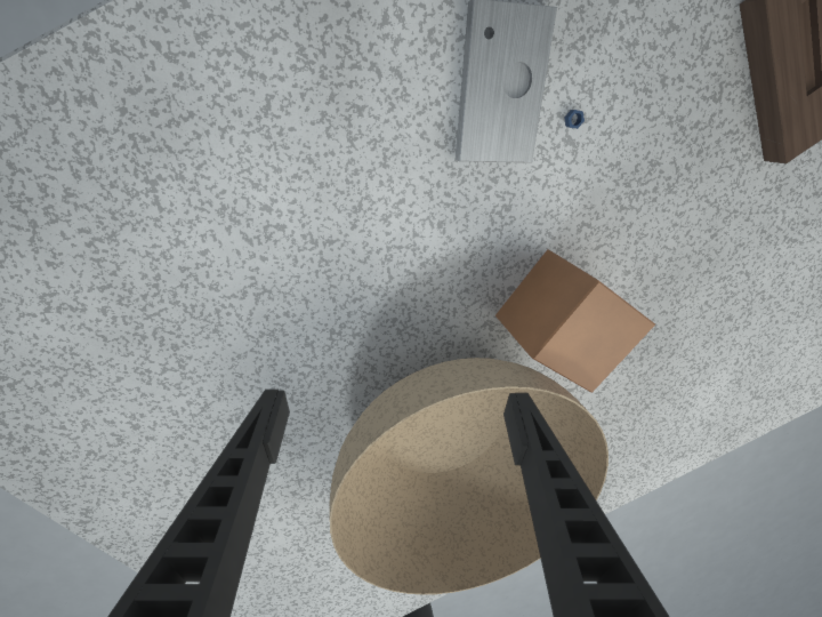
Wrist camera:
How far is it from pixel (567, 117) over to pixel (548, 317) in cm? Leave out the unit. 11.9
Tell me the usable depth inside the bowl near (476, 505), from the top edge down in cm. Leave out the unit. 7.3
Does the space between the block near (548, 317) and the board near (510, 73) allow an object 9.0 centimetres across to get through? No.
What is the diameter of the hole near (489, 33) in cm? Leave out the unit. 0.6
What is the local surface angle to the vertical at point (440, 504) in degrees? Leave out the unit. 47
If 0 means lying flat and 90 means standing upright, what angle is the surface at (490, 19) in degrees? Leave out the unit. 0
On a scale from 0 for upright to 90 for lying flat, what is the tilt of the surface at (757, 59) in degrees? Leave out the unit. 0
